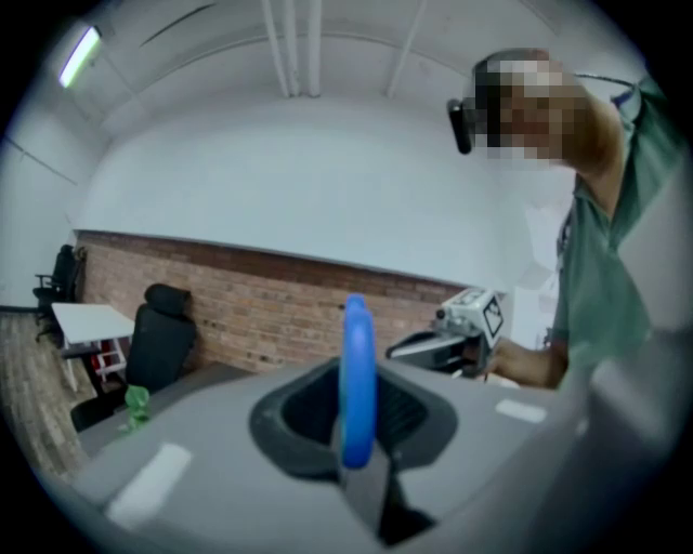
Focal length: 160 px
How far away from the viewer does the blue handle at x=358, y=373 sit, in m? 0.078m
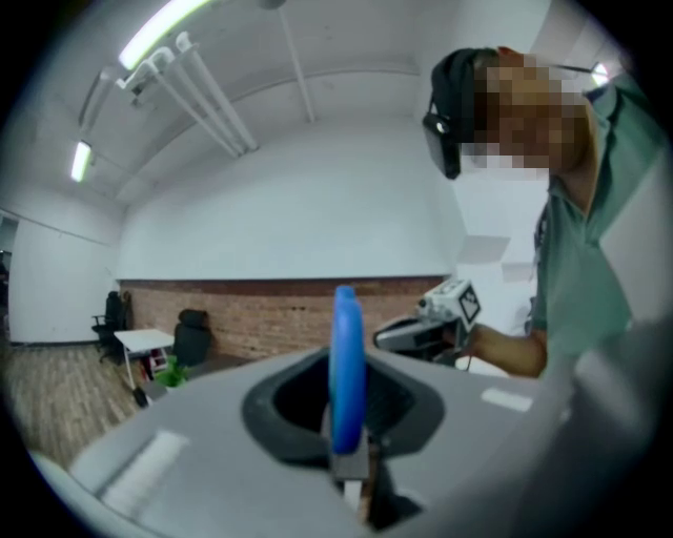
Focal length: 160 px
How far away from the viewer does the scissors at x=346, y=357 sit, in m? 0.076m
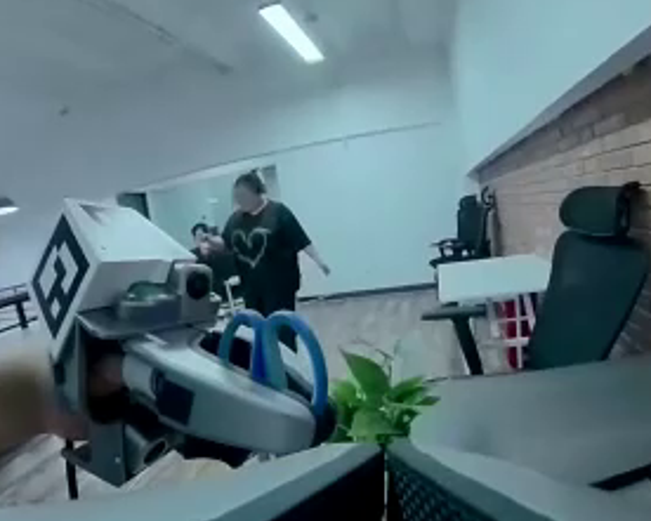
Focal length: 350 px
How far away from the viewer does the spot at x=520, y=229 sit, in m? 2.079m
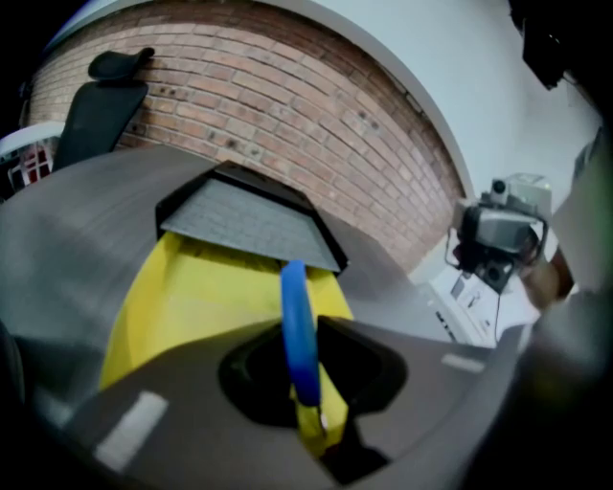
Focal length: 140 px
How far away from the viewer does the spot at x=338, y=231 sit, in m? 0.515m
